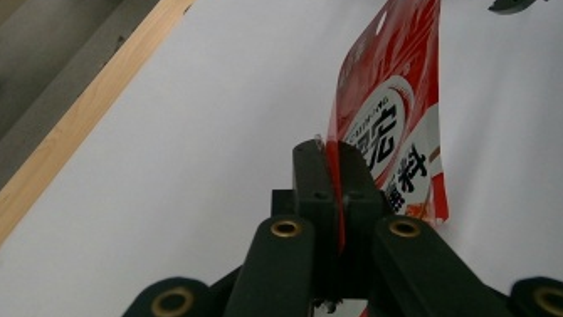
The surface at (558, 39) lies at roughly 333 mm from the camera.
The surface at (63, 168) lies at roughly 411 mm from the camera.
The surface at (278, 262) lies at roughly 64 mm from the camera.
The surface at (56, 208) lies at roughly 386 mm from the camera.
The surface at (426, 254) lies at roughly 65 mm from the camera.
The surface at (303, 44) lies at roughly 411 mm from the camera.
